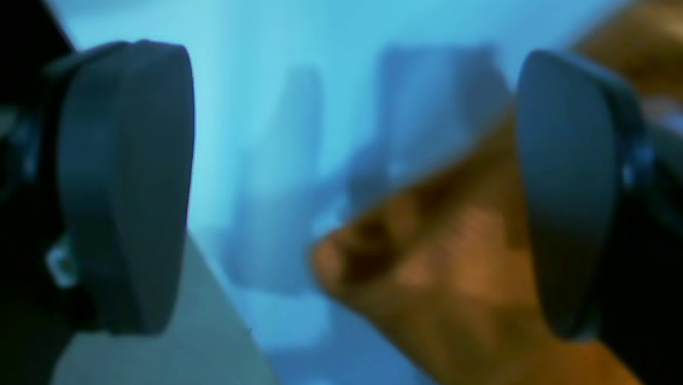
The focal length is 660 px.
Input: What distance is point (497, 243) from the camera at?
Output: 18.7 cm.
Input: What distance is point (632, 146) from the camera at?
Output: 8.0 cm.
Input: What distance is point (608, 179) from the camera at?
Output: 8.2 cm.
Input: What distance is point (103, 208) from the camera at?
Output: 8.1 cm.
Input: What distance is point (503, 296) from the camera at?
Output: 18.6 cm.
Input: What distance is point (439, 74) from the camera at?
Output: 21.0 cm.
